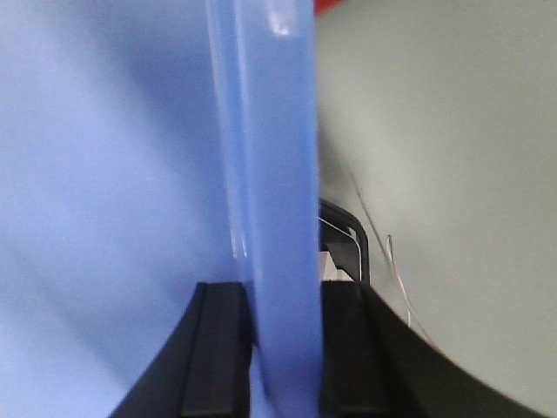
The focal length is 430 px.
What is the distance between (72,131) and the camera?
0.129 meters

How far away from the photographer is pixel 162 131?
128 mm

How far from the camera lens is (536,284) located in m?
1.048

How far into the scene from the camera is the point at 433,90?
3.032ft

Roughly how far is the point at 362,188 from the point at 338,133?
0.149m

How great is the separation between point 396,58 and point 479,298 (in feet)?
1.992

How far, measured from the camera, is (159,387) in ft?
0.253

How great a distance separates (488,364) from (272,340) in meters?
1.235

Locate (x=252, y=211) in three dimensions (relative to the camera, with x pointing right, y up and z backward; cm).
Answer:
(-0.5, -0.3, -8.2)

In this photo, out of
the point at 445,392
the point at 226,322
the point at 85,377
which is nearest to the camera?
the point at 445,392

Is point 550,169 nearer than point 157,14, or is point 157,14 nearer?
point 157,14

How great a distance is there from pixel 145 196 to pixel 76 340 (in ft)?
0.194

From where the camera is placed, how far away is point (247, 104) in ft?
0.238

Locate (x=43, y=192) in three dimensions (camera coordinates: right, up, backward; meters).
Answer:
(-0.074, 0.001, -0.137)

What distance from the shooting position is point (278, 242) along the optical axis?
0.275ft

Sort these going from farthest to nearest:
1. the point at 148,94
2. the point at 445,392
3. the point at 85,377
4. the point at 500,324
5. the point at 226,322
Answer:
the point at 500,324 → the point at 85,377 → the point at 148,94 → the point at 226,322 → the point at 445,392

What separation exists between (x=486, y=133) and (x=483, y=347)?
0.570 metres

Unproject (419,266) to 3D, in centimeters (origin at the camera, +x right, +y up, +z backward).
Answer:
(35.4, -18.0, -107.8)

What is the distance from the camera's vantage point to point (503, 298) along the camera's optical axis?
107.8 centimetres

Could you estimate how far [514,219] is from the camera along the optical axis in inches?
39.39

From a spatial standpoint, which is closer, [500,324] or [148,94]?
[148,94]

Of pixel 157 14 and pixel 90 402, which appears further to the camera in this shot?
pixel 90 402

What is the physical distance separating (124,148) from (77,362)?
81mm
